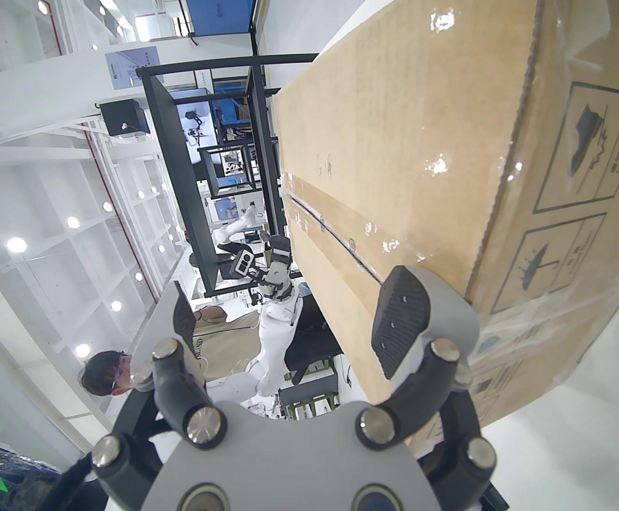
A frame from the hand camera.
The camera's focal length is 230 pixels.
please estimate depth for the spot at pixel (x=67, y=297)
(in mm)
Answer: around 2812 millimetres
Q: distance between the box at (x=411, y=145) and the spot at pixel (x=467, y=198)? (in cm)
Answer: around 2.9 centimetres
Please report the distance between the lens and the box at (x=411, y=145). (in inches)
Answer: around 3.3 inches
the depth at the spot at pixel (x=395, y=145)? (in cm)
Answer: around 9.2 centimetres
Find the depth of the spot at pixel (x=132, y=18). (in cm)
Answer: around 326.7 centimetres
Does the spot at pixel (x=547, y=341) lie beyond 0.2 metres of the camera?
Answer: no
